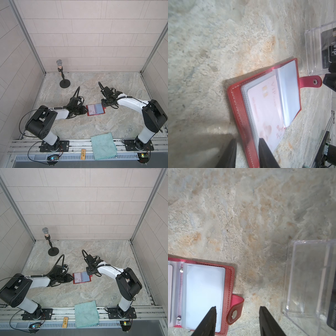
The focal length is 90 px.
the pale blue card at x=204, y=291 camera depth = 13.2 centimeters
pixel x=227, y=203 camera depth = 13.4 centimeters
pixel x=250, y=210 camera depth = 13.9 centimeters
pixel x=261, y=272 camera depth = 14.3 centimeters
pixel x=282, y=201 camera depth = 14.3 centimeters
